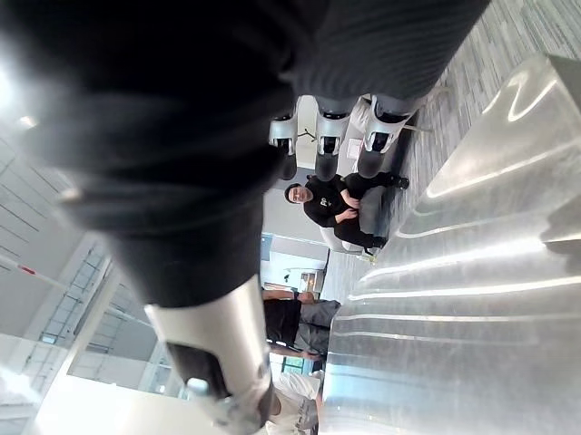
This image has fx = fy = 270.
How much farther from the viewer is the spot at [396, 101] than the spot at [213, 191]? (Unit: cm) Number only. 4.8
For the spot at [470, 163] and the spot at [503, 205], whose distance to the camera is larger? spot at [470, 163]
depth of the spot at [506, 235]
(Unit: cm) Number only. 17.6
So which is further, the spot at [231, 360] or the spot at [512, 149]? spot at [512, 149]
